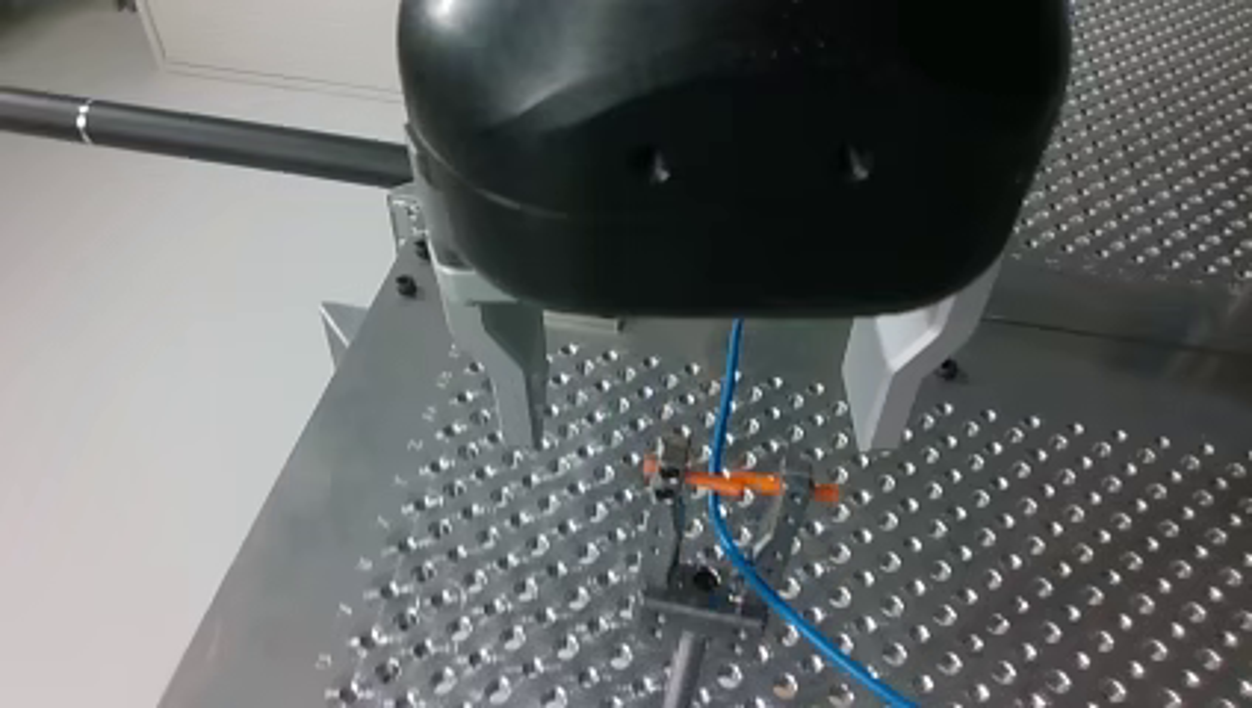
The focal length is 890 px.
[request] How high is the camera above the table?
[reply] around 309 millimetres
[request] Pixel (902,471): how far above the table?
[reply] around 0 millimetres
